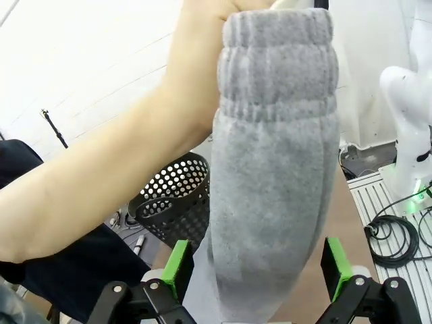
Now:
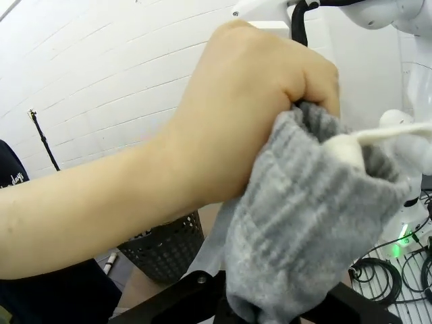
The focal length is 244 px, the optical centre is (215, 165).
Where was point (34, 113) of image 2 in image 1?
[46, 112]
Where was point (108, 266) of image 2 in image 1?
[137, 248]
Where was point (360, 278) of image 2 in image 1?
[378, 235]
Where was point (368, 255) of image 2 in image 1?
[385, 212]
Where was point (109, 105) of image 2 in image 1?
[119, 93]
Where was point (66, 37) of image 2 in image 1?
[66, 34]
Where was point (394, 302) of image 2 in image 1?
[412, 258]
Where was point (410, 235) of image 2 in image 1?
[424, 191]
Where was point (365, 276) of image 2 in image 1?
[382, 233]
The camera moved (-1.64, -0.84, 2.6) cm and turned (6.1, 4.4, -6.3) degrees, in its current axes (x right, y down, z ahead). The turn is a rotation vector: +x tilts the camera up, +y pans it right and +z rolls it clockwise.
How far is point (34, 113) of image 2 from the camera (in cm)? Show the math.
In image 1: (46, 112)
Lens distortion: too large to triangulate
Estimated depth ≈ 144.8 cm
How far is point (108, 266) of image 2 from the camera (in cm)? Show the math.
In image 1: (137, 248)
Lens distortion: too large to triangulate
Estimated depth ≈ 192.1 cm
